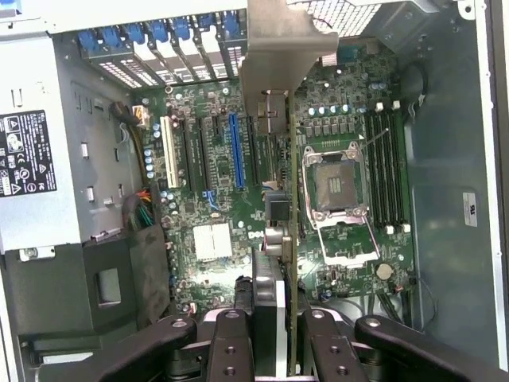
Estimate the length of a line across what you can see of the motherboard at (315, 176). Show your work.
Actual size ≈ 30.9 cm
Edges: (155, 198), (405, 164)
Size in the image = √((405 - 155)² + (198 - 164)²) = 252 px
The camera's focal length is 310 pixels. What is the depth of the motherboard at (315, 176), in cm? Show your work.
Distance from the camera = focal length × actual size / size in the image = 310 × 30.9 / 252 = 38.0 cm
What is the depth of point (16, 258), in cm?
24.8
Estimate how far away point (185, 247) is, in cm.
39.2
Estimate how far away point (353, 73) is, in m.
0.378
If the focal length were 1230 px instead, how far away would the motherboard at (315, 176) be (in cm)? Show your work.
Distance from the camera = focal length × actual size / size in the image = 1230 × 30.9 / 252 = 150.8 cm
